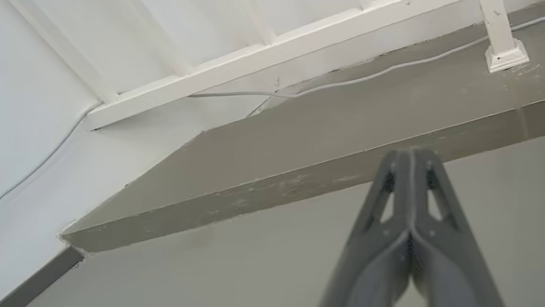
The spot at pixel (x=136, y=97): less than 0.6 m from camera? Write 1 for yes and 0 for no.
0
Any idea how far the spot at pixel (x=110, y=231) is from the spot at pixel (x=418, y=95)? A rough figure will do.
roughly 0.73 m
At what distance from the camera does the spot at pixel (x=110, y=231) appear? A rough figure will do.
roughly 1.11 m
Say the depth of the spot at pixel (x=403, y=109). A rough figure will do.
roughly 0.82 m
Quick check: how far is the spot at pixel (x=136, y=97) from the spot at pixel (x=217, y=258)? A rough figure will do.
roughly 0.37 m
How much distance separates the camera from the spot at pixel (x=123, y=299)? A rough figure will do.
roughly 0.99 m
